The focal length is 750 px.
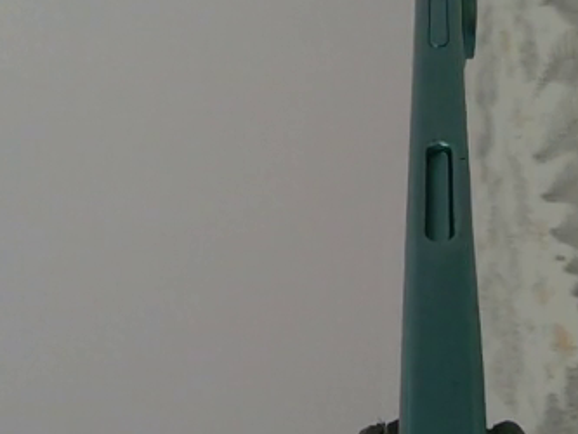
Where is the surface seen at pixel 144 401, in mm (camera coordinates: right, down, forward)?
(-96, 128, 551)

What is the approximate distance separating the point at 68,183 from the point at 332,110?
161mm

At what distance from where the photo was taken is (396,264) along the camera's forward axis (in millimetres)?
523

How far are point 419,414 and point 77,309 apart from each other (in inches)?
18.31

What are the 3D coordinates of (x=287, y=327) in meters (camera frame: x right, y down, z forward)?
(0.001, 0.077, 0.537)

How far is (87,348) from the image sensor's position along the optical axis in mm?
526

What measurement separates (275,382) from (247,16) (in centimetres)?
26.4

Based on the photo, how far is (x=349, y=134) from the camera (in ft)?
1.561

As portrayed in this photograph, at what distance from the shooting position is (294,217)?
19.62 inches

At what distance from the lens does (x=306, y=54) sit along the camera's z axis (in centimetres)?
45.0

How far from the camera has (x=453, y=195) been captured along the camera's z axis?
88mm

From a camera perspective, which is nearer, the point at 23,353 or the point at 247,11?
the point at 247,11

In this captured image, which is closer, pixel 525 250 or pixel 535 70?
pixel 535 70

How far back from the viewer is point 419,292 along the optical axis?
0.265 feet

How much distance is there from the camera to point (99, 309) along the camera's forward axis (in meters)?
0.514

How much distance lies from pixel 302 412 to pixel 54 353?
0.582ft

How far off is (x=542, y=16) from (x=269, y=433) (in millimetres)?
382

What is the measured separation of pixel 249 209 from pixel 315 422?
0.188 m

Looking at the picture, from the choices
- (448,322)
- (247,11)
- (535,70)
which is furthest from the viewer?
(247,11)

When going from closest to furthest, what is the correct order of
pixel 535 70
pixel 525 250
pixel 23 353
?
pixel 535 70 → pixel 525 250 → pixel 23 353

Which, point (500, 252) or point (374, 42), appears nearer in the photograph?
point (500, 252)

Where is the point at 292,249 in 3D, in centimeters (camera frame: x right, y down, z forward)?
(0.5, 2.1, 50.9)

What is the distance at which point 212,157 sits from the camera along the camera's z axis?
0.473 m
